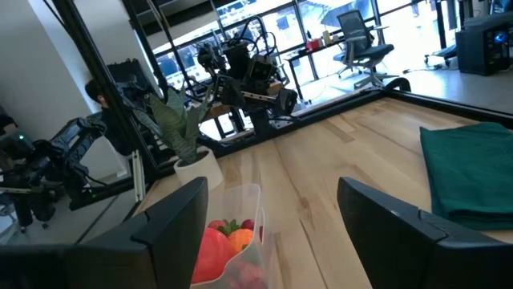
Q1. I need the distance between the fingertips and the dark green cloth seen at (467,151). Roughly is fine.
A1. 40 cm.

